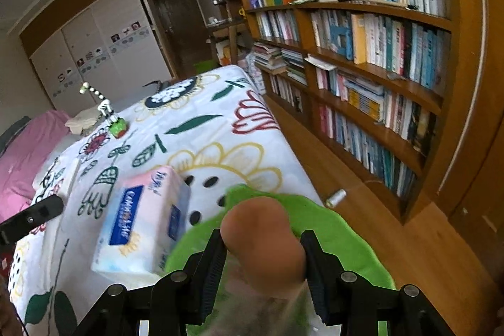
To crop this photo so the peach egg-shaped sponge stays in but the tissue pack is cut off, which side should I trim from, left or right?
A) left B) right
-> A)
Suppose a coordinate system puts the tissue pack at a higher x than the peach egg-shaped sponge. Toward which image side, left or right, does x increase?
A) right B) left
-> B)
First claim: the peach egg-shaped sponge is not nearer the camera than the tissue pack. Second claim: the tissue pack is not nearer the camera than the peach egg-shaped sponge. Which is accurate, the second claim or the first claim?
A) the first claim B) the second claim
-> B)
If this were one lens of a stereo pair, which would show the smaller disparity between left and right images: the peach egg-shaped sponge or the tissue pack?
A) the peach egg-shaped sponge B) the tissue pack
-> B)
